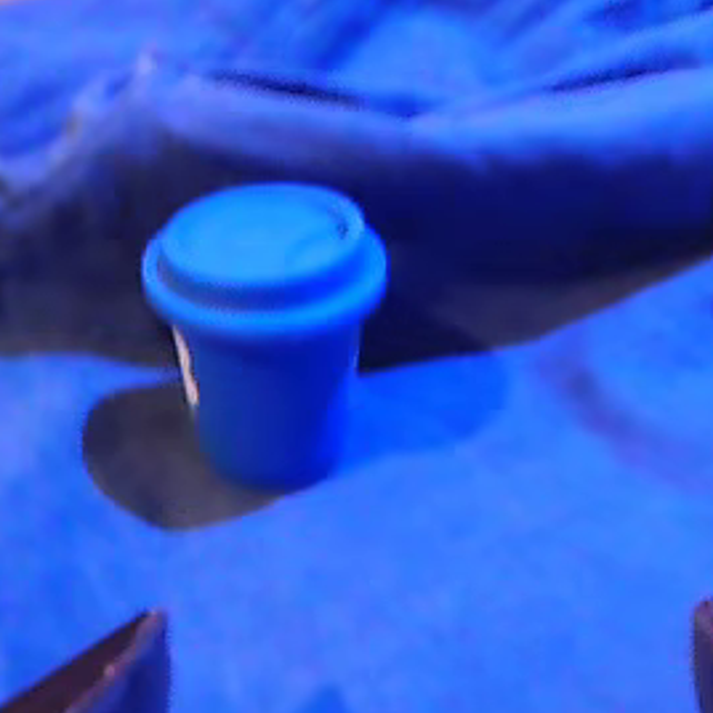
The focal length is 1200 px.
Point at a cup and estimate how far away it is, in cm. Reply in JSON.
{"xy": [267, 275], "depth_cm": 16.9}
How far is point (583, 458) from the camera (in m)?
0.198
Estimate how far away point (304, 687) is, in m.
0.158
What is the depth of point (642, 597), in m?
0.172
